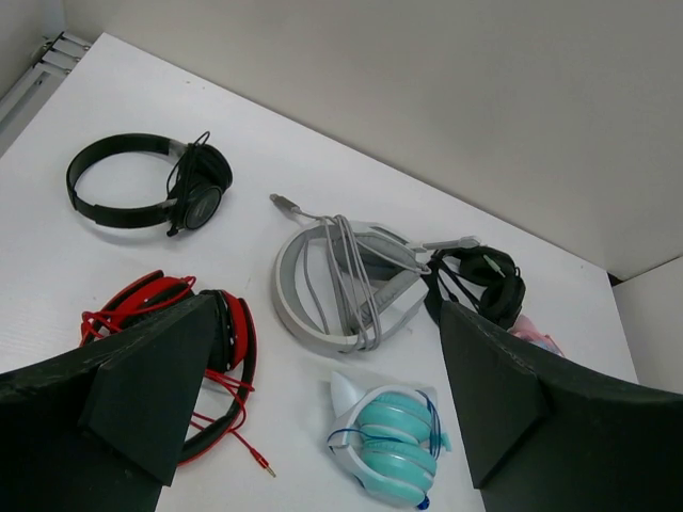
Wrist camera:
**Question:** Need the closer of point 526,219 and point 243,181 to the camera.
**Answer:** point 243,181

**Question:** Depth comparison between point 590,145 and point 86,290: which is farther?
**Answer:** point 590,145

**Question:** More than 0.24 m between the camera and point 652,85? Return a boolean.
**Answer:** true

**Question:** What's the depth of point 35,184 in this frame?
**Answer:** 0.467 m

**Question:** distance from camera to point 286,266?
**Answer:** 0.525 m

